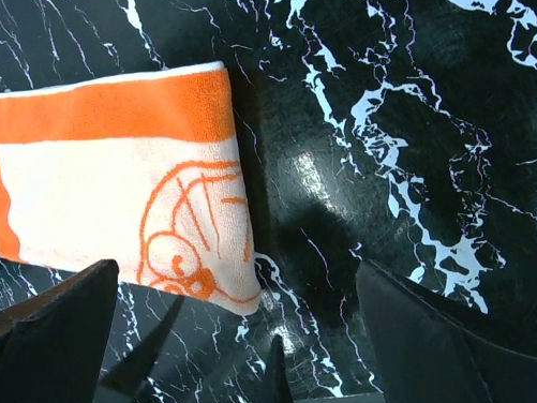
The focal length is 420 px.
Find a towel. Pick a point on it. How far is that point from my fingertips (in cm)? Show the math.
Where the fingertips would meet: at (236, 268), depth ≈ 14.9 cm
Towel: at (116, 166), depth ≈ 35.7 cm
Forward = object depth − fingertip depth = 35.7 − 14.9 = 20.8 cm
Right of the fingertips ≈ -10.5 cm
Down from the fingertips ≈ -5.9 cm
Distance = √(forward² + right² + down²) = √(20.8² + (-10.5)² + (-5.9)²) = 24.0 cm
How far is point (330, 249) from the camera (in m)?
0.31
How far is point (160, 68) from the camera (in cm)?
33.0
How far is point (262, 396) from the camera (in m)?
0.30
